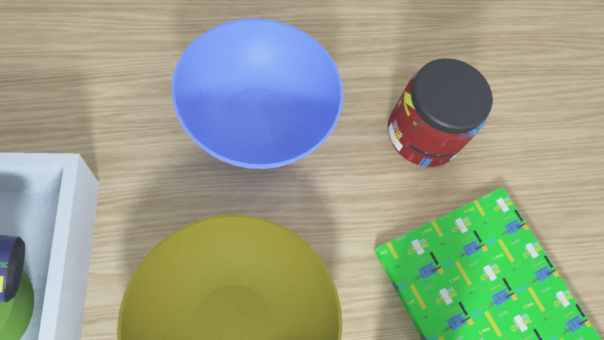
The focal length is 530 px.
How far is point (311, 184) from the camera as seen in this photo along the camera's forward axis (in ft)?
1.872

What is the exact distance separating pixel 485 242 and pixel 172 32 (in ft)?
1.400

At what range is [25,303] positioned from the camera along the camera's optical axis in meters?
0.471

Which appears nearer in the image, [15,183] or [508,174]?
[15,183]

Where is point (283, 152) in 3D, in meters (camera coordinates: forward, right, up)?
(0.564, -0.020, 0.018)

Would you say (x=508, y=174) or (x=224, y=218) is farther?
(x=508, y=174)

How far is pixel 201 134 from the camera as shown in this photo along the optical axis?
54.8cm

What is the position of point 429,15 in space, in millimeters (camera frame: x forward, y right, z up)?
(678, 164, 198)

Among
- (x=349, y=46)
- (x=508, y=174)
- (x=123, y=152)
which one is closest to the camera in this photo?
(x=123, y=152)

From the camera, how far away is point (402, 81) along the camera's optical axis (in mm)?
634

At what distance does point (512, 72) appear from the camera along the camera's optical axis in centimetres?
65.8

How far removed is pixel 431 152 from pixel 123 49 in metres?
0.367

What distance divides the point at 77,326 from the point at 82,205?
0.109 metres

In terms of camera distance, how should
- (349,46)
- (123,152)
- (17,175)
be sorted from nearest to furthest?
(17,175)
(123,152)
(349,46)

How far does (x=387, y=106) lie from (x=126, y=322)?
1.197 ft

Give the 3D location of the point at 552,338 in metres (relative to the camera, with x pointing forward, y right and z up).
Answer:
(0.525, 0.249, -0.168)

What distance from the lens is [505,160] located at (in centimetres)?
60.9

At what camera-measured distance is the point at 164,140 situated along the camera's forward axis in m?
0.570

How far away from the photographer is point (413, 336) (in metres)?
0.521

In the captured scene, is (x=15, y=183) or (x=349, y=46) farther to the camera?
(x=349, y=46)

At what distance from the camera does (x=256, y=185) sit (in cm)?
56.3

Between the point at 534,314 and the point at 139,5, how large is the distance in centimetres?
56.0

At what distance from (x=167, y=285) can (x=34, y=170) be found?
0.523 ft
